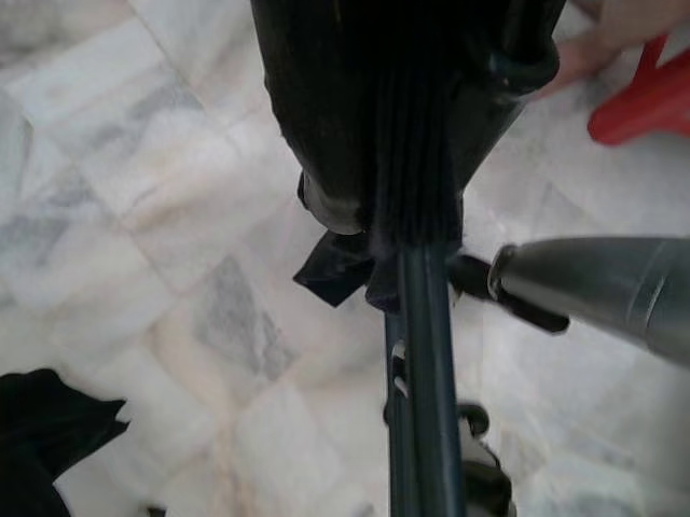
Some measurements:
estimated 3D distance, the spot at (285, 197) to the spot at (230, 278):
19.0cm.
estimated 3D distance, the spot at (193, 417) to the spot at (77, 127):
62.1cm.
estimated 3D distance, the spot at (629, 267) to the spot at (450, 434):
30.7cm.
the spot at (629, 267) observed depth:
31.2cm.
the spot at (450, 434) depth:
7.2cm.
